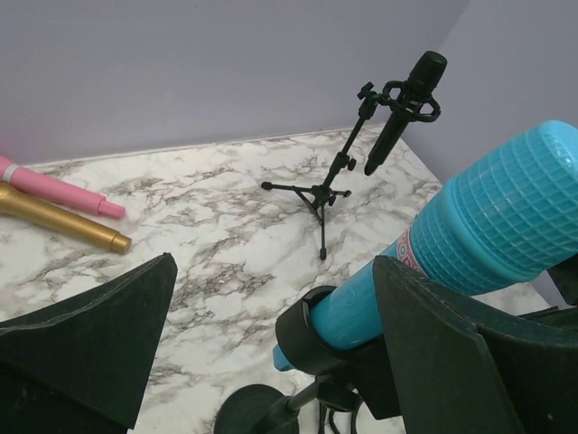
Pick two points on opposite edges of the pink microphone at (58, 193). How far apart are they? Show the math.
True span ≈ 3.5 cm
Edges: (55, 203), (63, 182)
Apparent span = √((63 - 55)² + (203 - 182)²) = 22 px
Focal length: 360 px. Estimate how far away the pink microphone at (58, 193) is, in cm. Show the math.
Distance = focal length × true span / apparent span = 360 × 3.5 / 22 = 57.3 cm
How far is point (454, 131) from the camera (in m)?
0.899
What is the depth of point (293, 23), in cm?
63.2
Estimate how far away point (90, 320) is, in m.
0.085
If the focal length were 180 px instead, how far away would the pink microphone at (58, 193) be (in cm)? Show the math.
Distance = focal length × true span / apparent span = 180 × 3.5 / 22 = 28.6 cm
